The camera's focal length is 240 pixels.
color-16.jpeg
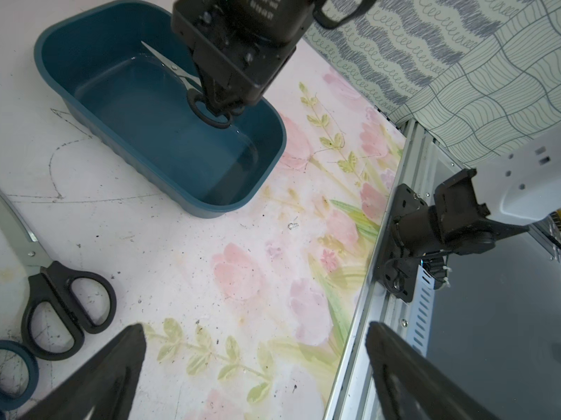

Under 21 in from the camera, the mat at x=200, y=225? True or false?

true

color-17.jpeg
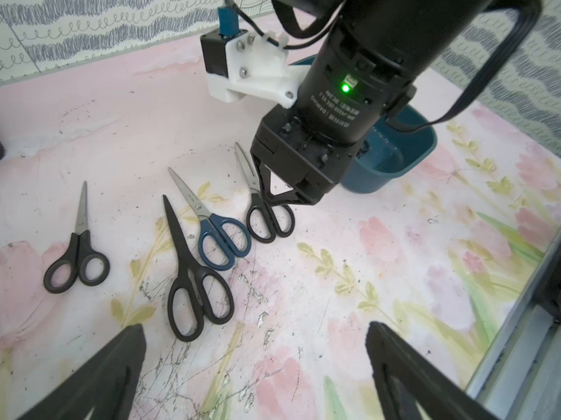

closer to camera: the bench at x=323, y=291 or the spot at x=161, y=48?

The bench at x=323, y=291 is nearer.

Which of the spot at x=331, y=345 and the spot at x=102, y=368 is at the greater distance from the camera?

The spot at x=331, y=345 is the more distant one.

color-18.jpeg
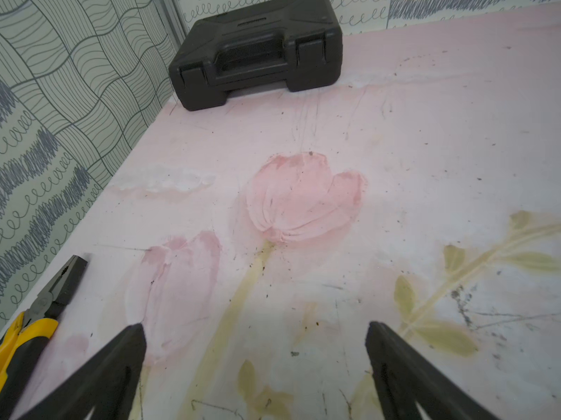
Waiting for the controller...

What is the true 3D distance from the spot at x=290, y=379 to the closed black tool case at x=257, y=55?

Somewhere around 14 in.

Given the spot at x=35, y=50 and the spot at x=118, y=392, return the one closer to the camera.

The spot at x=118, y=392 sits closer.

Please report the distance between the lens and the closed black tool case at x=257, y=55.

About 13 in from the camera.

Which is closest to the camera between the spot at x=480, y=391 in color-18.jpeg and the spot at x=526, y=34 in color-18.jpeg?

I'd say the spot at x=480, y=391 in color-18.jpeg.

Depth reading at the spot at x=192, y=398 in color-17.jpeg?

About 9 in from the camera.

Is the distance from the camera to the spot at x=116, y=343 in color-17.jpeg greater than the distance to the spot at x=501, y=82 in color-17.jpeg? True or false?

false

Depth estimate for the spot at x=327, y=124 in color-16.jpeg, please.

Close to 17 in.

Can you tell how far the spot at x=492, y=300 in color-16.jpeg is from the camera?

The depth is 19 in.

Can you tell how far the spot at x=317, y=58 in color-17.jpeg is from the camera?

6 in from the camera.

